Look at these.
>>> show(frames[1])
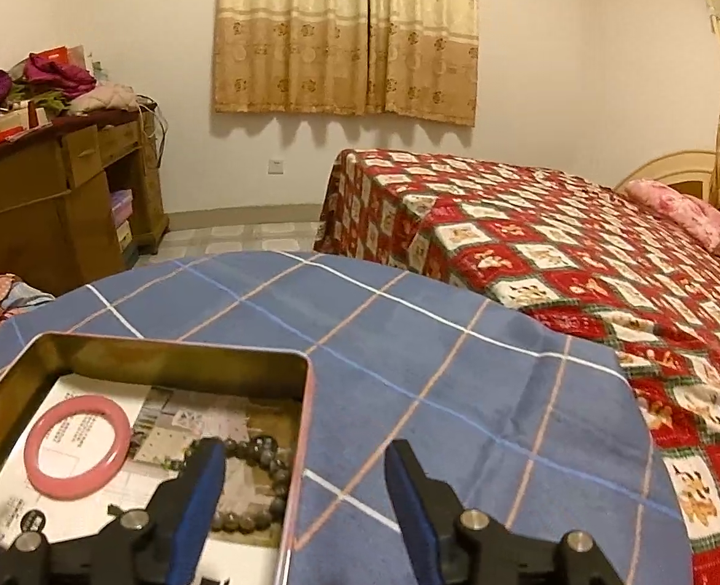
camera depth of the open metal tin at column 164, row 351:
20.5 cm
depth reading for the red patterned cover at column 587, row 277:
45.3 cm
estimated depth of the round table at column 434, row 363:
27.9 cm
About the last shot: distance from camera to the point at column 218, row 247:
188.1 cm
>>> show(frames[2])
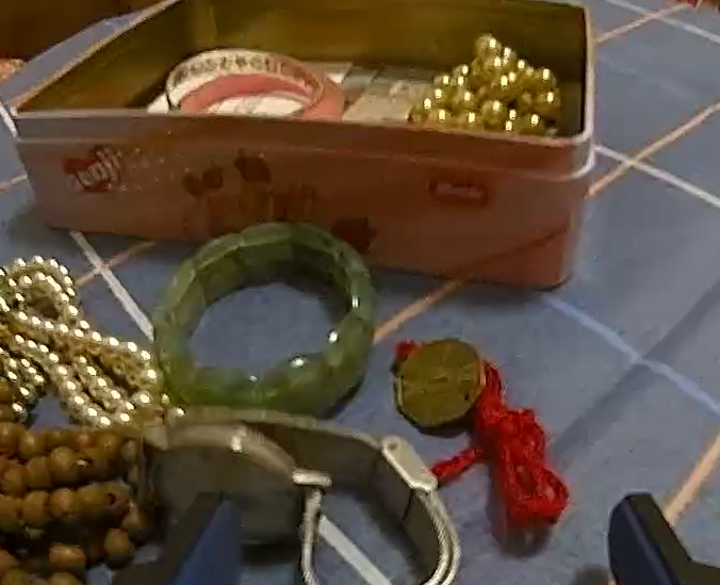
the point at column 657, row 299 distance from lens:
18.1 cm
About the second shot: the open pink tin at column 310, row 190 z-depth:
18.7 cm
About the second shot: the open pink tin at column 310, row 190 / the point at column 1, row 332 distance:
10.3 cm
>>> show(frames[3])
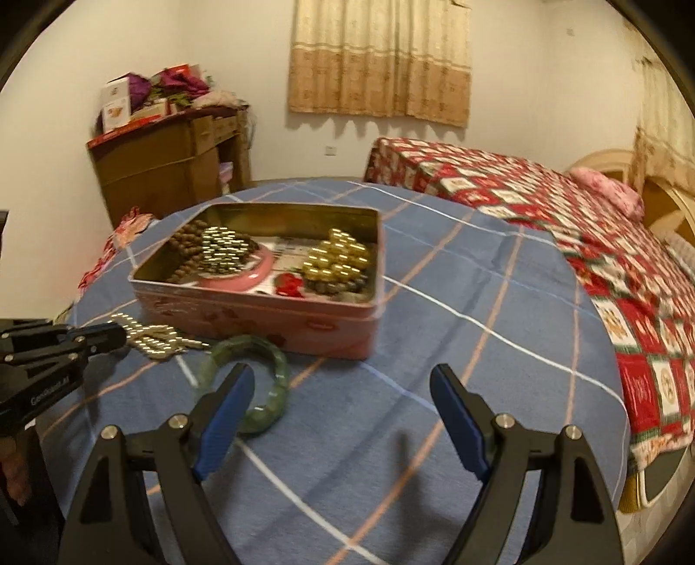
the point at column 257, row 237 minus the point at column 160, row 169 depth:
-57.8 cm
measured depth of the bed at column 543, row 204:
47.3 cm
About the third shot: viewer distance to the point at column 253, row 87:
152.5 cm
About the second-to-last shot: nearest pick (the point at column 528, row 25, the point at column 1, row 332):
The point at column 1, row 332
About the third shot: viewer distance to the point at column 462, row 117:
173.0 cm
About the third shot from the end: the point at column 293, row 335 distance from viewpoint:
29.3 cm
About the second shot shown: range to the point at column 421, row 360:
15.9 cm
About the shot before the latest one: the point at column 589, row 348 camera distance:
16.8 cm
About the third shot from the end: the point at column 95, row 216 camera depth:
100.5 cm
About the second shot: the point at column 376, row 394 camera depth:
16.1 cm
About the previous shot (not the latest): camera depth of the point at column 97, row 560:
12.3 cm
